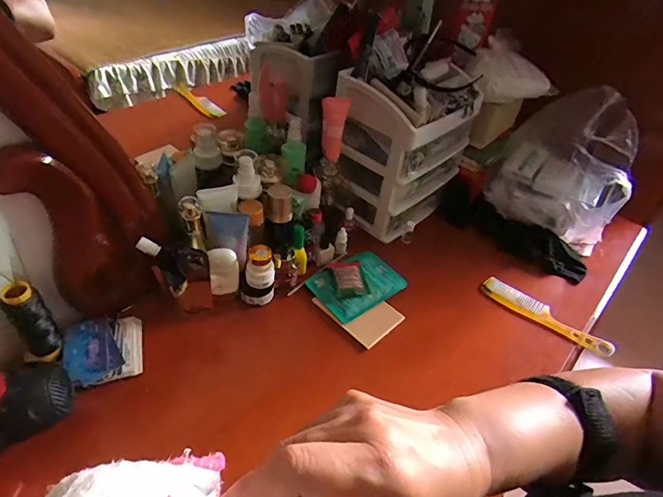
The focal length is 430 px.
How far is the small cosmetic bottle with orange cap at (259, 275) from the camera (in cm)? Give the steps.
Edges: (260, 244), (256, 306)
Physical size ≈ 9.3 cm
Size in pixels = √((260 − 256)² + (306 − 244)²) = 62 px
Distance = focal length × physical size ÷ size in pixels = 430 × 9.3 ÷ 62 = 64.5 cm
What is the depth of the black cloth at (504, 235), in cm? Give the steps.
Edges: (443, 191), (583, 279)
Physical size ≈ 31.8 cm
Size in pixels = √((583 − 443)² + (279 − 191)²) = 165 px
Distance = focal length × physical size ÷ size in pixels = 430 × 31.8 ÷ 165 = 82.9 cm
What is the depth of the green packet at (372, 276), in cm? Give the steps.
Edges: (305, 284), (407, 283)
Physical size ≈ 17.0 cm
Size in pixels = √((407 − 305)² + (284 − 283)²) = 102 px
Distance = focal length × physical size ÷ size in pixels = 430 × 17.0 ÷ 102 = 71.7 cm
